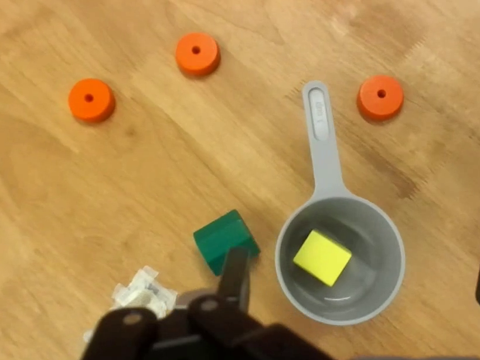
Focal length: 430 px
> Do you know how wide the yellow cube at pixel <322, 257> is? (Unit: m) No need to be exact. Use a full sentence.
Measured across, the yellow cube at pixel <322, 257> comes to 0.03 m.
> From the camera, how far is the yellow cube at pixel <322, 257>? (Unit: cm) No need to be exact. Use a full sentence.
The camera sees the yellow cube at pixel <322, 257> at a depth of 31 cm.
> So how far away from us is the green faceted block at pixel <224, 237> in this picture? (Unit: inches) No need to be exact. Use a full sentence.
In this image, the depth of the green faceted block at pixel <224, 237> is roughly 12 in.
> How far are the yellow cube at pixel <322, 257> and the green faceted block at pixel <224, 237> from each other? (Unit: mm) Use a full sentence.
The 3D distance between the yellow cube at pixel <322, 257> and the green faceted block at pixel <224, 237> comes to 72 mm.
